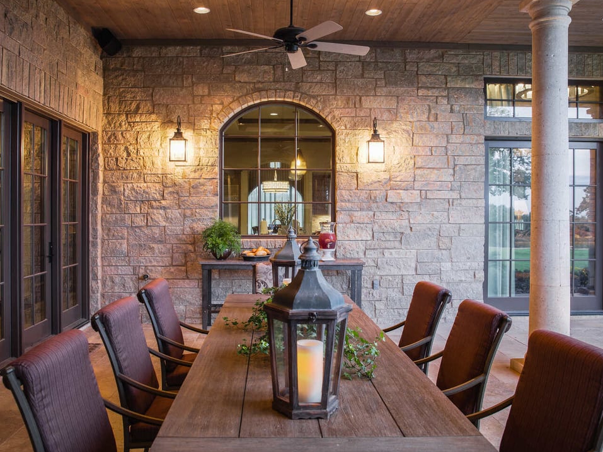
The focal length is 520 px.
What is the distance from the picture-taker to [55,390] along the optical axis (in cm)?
141

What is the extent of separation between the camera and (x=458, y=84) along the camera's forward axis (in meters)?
5.65

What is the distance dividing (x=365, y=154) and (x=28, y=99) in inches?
125

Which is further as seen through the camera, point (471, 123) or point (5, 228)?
point (471, 123)

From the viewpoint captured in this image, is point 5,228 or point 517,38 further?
point 517,38

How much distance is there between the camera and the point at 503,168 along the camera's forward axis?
5.90 metres

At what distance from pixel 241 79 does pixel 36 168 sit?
2.24 metres

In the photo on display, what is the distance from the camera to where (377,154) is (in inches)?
215

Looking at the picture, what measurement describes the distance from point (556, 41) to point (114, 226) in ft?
14.3

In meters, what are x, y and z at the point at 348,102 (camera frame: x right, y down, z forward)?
(0.50, -1.31, 5.57)

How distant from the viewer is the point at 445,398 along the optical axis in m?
1.54

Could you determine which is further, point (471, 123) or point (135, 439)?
point (471, 123)

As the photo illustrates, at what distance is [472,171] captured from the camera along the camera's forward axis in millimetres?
5663

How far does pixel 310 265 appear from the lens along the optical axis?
1373 mm

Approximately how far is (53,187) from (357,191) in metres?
2.94

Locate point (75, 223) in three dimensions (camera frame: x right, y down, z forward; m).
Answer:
(-2.24, -0.03, 5.18)

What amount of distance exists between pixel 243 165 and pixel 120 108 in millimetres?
1401

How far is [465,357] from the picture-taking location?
2.16m

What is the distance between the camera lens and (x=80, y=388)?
1.55 meters

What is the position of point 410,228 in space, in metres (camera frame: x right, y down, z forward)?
(1.17, 0.02, 5.62)

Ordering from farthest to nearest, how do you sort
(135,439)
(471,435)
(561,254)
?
1. (561,254)
2. (135,439)
3. (471,435)

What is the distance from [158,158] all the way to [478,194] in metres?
3.44

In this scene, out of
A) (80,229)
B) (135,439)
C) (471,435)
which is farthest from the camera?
(80,229)
